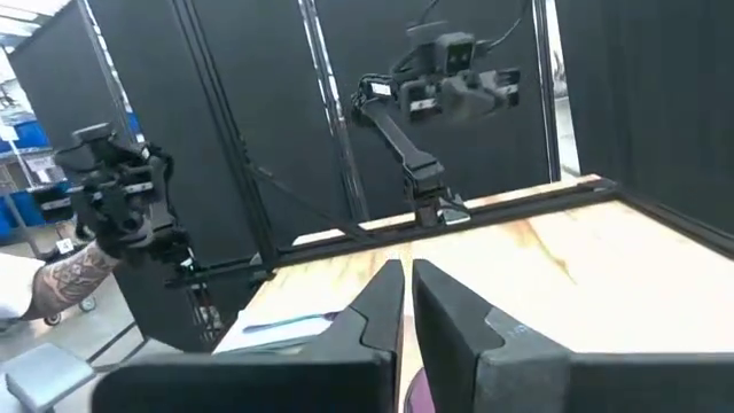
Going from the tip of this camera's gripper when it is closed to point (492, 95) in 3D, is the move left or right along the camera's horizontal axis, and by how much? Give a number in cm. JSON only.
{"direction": "right", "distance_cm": 14.7}

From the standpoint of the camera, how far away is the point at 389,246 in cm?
79.2

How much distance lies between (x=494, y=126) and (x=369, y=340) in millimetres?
1388

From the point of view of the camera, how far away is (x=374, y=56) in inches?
53.61

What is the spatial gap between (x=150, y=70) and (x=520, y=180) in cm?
149.8

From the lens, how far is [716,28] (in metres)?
0.533

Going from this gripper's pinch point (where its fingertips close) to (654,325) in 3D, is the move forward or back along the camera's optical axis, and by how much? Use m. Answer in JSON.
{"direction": "forward", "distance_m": 0.286}

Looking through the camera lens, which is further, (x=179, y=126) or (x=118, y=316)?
(x=118, y=316)

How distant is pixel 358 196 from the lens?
1543 millimetres

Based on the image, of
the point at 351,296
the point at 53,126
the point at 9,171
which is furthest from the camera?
the point at 9,171

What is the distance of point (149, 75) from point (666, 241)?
5.613 ft

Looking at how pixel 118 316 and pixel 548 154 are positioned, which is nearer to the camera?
pixel 548 154

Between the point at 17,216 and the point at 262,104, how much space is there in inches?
117.47

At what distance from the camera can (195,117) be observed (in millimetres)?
1478

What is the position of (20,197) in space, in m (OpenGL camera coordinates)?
(-2.908, 0.100, -3.059)

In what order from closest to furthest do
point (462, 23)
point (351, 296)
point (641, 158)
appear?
point (351, 296) < point (641, 158) < point (462, 23)

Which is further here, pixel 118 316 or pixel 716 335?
pixel 118 316

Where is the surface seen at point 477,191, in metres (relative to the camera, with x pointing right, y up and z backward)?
(0.414, 0.072, -1.423)

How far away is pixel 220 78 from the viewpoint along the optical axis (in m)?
0.734

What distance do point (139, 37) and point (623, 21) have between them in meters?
1.594

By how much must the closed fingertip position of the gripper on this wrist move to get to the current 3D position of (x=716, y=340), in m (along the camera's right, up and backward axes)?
(0.326, -0.108, -0.249)

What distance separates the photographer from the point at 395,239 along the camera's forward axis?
2.597 ft

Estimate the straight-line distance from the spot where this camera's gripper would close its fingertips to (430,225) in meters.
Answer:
0.684

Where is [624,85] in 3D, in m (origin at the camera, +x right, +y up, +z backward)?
(0.536, 0.261, -0.772)

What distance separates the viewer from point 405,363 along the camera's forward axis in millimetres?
437

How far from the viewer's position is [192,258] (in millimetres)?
908

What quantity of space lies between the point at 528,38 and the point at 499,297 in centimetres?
106.7
